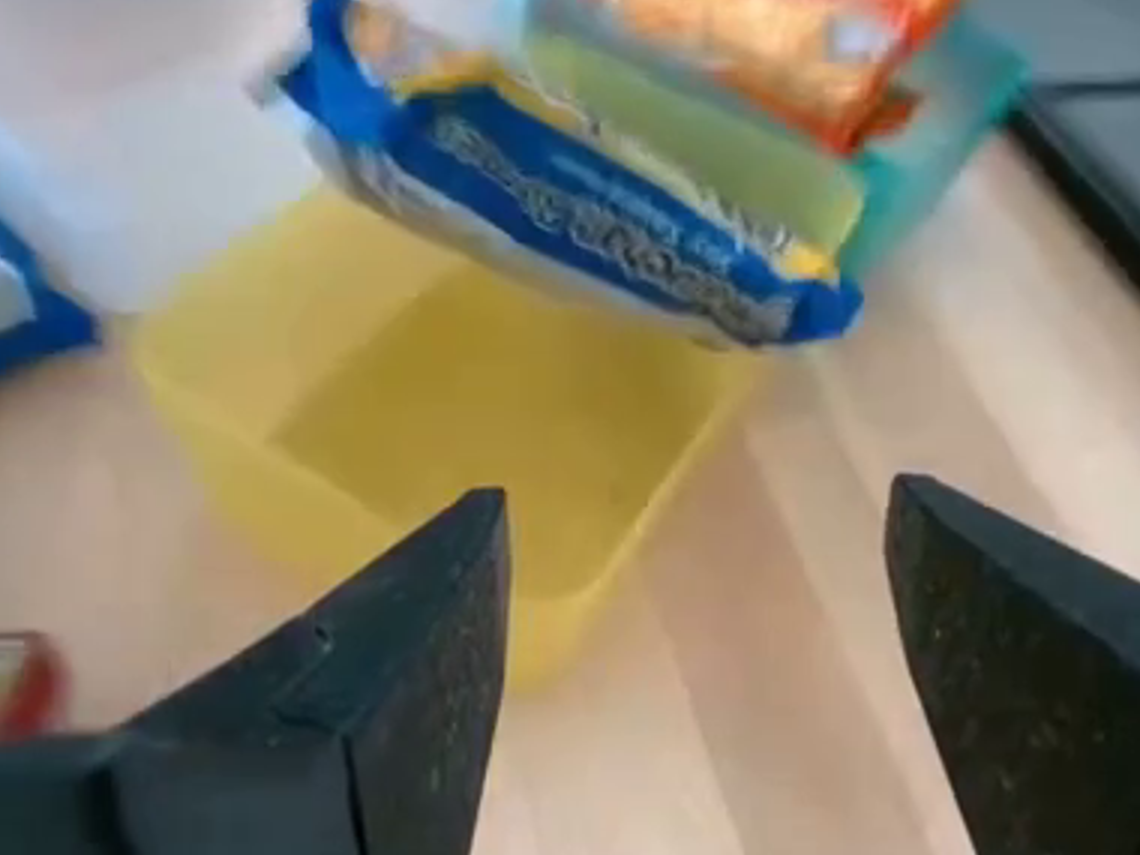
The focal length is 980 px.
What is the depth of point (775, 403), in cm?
32.8
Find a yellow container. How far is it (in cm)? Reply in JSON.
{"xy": [376, 379], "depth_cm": 30.7}
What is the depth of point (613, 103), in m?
0.329
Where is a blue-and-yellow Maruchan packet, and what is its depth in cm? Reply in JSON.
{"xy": [451, 145], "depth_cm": 20.7}
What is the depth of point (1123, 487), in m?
0.330
